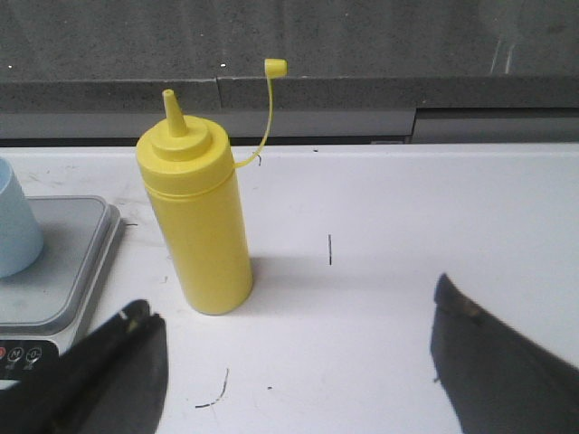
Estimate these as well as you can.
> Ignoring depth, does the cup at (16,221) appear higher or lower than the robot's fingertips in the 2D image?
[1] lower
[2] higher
[2] higher
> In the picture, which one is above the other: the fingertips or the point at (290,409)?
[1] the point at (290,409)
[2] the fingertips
[2] the fingertips
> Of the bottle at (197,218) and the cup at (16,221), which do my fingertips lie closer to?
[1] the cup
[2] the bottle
[2] the bottle
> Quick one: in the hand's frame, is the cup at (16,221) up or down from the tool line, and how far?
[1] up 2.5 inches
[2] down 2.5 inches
[2] down 2.5 inches
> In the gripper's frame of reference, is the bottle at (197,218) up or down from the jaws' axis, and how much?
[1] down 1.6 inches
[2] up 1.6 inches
[1] down 1.6 inches
